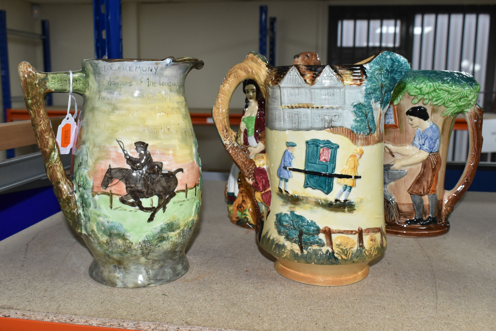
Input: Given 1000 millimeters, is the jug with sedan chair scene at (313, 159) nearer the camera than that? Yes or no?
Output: Yes.
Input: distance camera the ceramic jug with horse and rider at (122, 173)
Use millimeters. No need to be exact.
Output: Roughly 590 millimeters.
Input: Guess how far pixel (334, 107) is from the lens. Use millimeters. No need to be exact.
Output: It's about 593 millimeters away.
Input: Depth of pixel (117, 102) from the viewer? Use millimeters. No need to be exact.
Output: Looks like 596 millimeters.
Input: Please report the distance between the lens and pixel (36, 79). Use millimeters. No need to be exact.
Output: 602 millimeters from the camera.
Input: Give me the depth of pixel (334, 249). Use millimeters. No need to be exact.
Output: The camera is 616 millimeters from pixel (334, 249).
